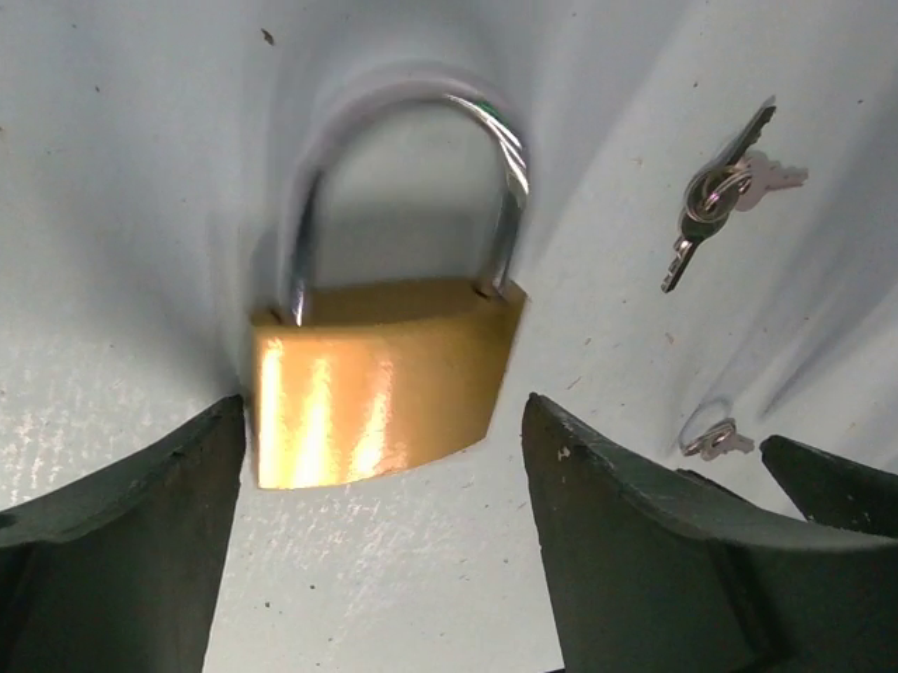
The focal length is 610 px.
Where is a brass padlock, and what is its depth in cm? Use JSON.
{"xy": [383, 354], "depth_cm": 13.3}
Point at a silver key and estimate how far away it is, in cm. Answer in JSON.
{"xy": [719, 185], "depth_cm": 16.2}
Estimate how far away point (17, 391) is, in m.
0.13
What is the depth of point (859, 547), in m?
0.04
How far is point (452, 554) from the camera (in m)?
0.24
